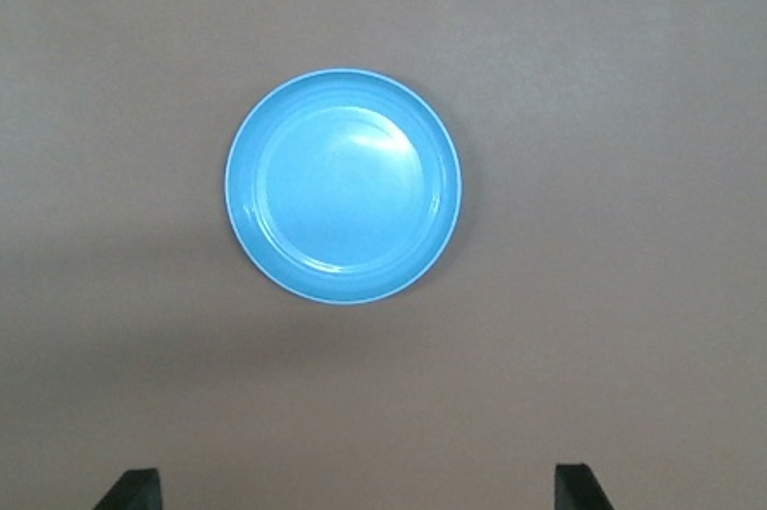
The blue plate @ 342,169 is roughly 20 centimeters across.
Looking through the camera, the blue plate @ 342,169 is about 57 centimeters away.
